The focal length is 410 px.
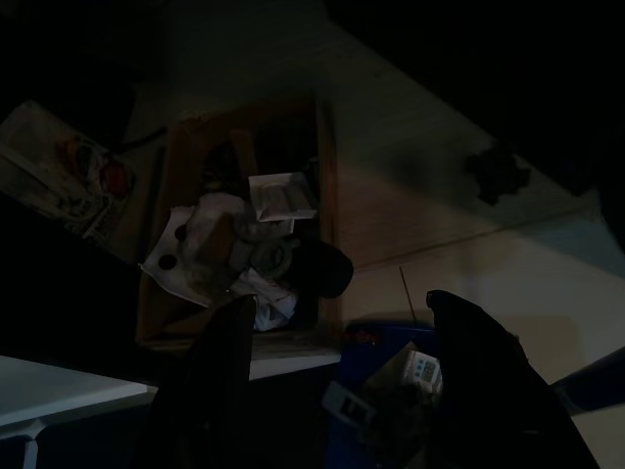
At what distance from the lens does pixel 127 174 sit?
37.59 inches

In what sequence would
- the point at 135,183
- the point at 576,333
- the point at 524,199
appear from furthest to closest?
1. the point at 135,183
2. the point at 524,199
3. the point at 576,333

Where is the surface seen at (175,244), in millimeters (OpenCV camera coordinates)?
(-224, 17, 677)

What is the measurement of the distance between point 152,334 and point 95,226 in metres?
0.369

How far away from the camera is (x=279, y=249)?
23.36 inches

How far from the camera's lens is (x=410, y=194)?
2.527 ft

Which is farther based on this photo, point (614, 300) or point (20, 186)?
point (20, 186)

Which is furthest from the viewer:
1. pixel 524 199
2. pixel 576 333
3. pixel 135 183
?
pixel 135 183

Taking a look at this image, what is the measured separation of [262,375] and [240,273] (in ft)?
0.689

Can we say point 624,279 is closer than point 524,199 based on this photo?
Yes

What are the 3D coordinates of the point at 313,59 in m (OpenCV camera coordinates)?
(0.000, -0.407, 0.976)

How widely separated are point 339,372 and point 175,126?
0.537 metres

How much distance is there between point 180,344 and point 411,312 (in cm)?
35.8

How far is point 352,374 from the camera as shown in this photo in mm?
651

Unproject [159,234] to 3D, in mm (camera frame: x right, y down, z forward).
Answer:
(-251, 0, 683)

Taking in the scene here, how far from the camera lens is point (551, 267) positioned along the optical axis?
64.1 cm

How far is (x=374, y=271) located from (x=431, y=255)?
99mm

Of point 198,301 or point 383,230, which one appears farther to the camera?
point 383,230

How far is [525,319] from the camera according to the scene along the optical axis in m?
0.620

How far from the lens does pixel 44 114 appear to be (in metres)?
0.850

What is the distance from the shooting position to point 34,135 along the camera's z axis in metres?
0.831

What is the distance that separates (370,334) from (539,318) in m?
0.249

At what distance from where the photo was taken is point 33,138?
82.9 centimetres
